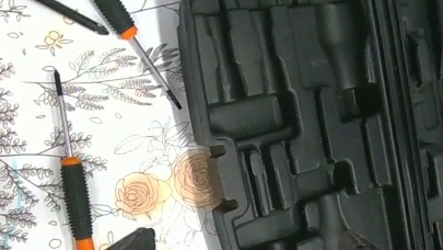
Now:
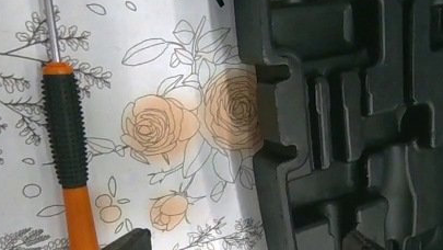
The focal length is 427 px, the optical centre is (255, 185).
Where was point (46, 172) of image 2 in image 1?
[64, 230]
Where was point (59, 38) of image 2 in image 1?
[72, 141]
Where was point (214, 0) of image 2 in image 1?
[175, 105]
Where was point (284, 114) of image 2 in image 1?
[225, 178]
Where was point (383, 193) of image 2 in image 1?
[322, 232]
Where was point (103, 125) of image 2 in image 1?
[102, 195]
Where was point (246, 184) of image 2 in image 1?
[211, 232]
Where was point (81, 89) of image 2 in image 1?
[86, 172]
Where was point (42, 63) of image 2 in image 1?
[61, 158]
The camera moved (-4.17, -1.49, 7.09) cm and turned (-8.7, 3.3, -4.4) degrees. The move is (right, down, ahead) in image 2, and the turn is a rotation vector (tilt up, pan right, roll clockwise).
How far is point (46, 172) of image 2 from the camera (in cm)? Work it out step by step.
Match in image 1: (64, 230)
Lens distortion: small
With the camera's turn undone = (64, 230) rotated by (8.7, -3.3, 4.4) degrees = (34, 149)
Parallax in y = 149 - 172 = -23 px
Pixels from centre = 149 - 185 = -36 px
Depth = (focal length * move down - pixels from centre * move ahead) / parallax = (427 * (-1.49) - (-36) * 7.09) / (-23) = (-636.23 - (-255.24)) / (-23) = -380.99 / (-23) = 16.6 cm
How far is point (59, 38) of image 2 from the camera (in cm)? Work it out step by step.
Match in image 1: (72, 141)
Lens distortion: small
With the camera's turn undone = (72, 141) rotated by (8.7, -3.3, 4.4) degrees = (43, 56)
Parallax in y = 56 - 38 = 18 px
Pixels from centre = 56 - 185 = -129 px
Depth = (focal length * move down - pixels from centre * move ahead) / parallax = (427 * (-1.49) - (-129) * 7.09) / 18 = (-636.23 - (-914.61)) / 18 = 278.38 / 18 = 15.5 cm
